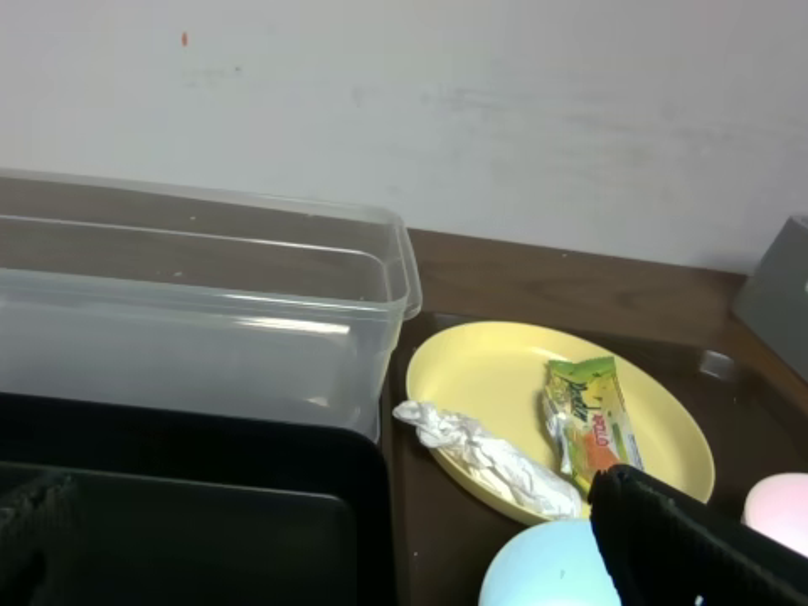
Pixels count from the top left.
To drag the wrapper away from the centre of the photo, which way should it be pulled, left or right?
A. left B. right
B
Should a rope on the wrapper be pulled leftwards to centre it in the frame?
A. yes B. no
A
